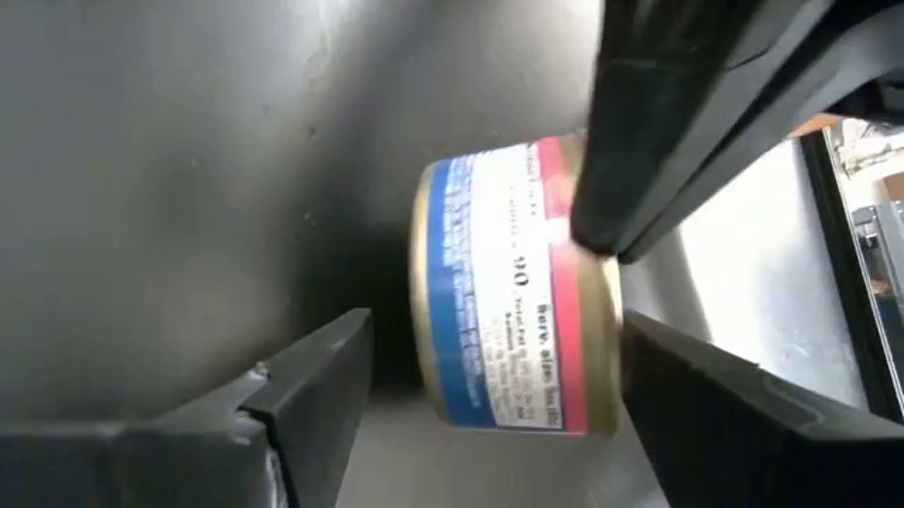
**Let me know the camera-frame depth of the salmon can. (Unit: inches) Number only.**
3.9

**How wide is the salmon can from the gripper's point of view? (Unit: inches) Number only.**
1.8

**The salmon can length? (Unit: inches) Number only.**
2.7

